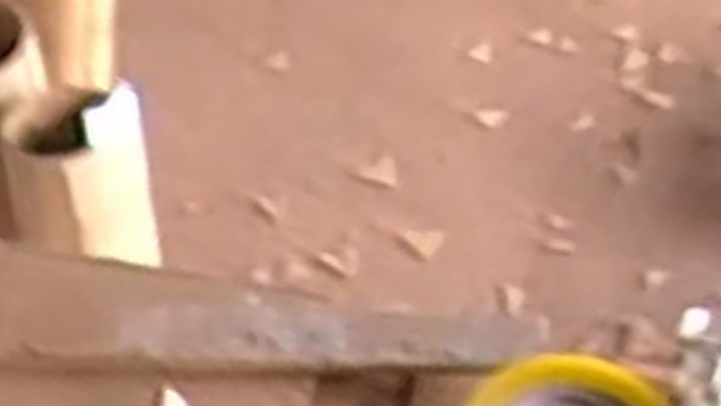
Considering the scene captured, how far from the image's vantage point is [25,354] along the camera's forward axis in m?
1.011

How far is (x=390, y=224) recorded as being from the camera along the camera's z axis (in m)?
2.169

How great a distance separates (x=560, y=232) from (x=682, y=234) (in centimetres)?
15.5

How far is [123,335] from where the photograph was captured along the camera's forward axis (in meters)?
1.013

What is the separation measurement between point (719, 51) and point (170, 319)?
1539 millimetres

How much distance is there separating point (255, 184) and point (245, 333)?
1.224 meters

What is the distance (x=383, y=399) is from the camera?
100.0 cm

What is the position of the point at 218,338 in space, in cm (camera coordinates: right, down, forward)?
(-8.2, 7.8, 100.9)

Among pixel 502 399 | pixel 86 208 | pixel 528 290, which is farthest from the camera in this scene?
pixel 528 290

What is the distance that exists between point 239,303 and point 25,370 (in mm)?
127

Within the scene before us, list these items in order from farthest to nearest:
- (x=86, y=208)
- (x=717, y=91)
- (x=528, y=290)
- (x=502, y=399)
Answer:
(x=717, y=91), (x=528, y=290), (x=86, y=208), (x=502, y=399)

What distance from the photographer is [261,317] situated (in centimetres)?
101.9

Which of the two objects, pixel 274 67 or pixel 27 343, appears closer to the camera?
pixel 27 343

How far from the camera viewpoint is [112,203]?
172.1cm

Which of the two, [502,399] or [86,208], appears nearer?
[502,399]

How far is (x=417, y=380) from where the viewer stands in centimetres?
99.7

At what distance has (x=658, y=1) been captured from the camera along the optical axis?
2.460 metres

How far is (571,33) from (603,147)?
20.1cm

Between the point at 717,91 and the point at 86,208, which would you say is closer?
the point at 86,208

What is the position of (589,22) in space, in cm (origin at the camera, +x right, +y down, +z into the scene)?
(32.8, -25.8, 243.7)

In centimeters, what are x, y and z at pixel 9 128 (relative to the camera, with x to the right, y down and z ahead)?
(-35.3, -7.5, 175.8)

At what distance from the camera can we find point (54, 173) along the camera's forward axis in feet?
5.589

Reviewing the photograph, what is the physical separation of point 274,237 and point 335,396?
1.224 metres
